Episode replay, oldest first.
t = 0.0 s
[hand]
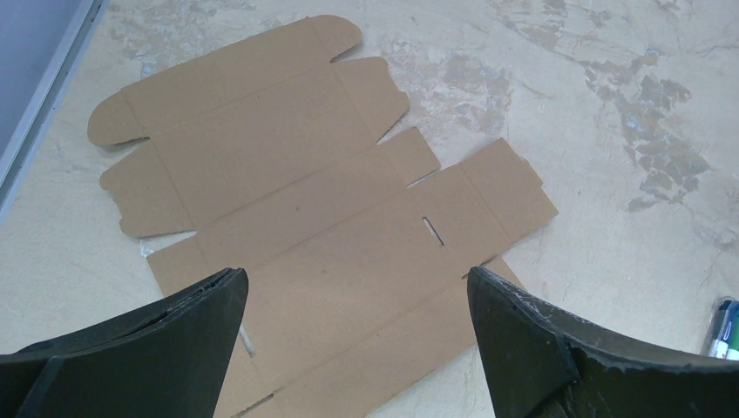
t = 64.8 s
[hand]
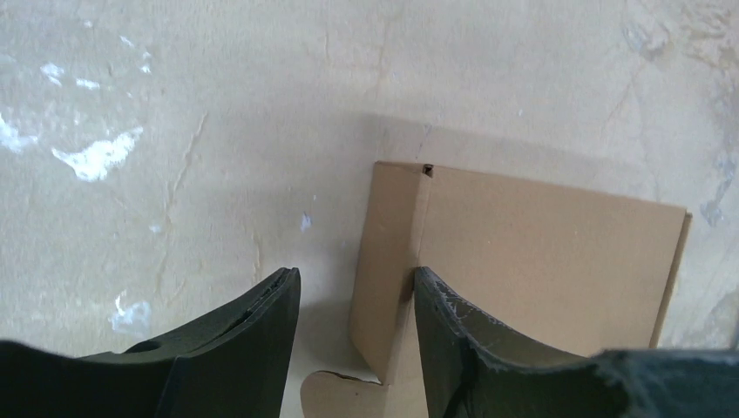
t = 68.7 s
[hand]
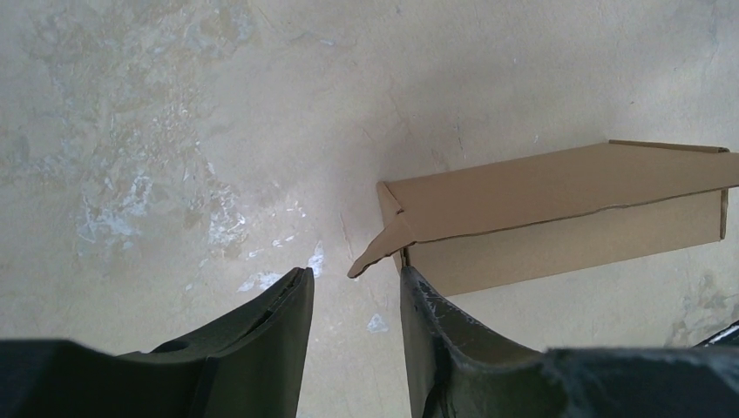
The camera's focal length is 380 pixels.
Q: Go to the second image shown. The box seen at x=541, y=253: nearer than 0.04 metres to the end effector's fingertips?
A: no
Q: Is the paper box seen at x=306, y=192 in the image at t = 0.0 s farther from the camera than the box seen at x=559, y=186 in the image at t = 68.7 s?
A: yes
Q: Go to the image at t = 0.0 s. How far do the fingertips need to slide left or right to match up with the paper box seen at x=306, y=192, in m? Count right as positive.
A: -0.051
